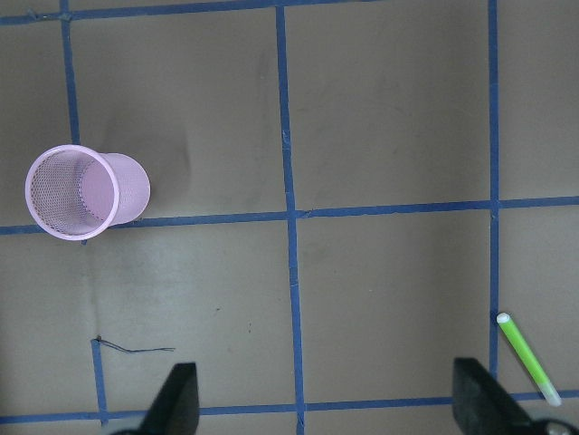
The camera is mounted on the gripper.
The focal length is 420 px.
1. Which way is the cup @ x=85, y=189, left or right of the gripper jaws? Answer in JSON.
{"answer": "left"}
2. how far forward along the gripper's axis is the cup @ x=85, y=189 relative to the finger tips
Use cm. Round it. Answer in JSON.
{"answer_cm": 34}
